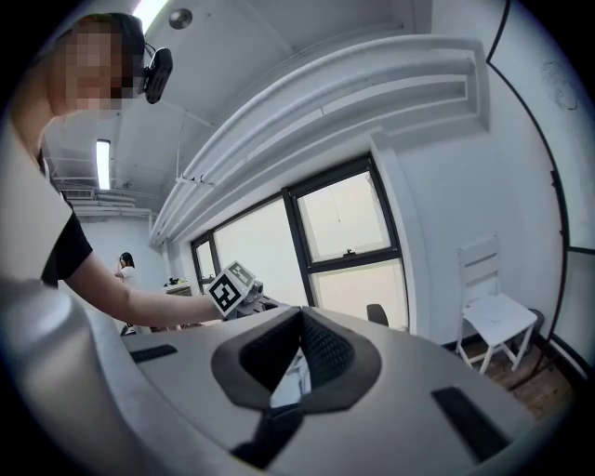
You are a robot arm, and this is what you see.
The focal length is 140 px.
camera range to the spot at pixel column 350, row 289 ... 1.27 meters
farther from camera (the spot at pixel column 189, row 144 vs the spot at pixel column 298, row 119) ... The spot at pixel column 189, row 144
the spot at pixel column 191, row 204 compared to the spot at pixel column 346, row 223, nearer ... The spot at pixel column 346, row 223
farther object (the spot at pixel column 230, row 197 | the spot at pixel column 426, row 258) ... The spot at pixel column 230, row 197
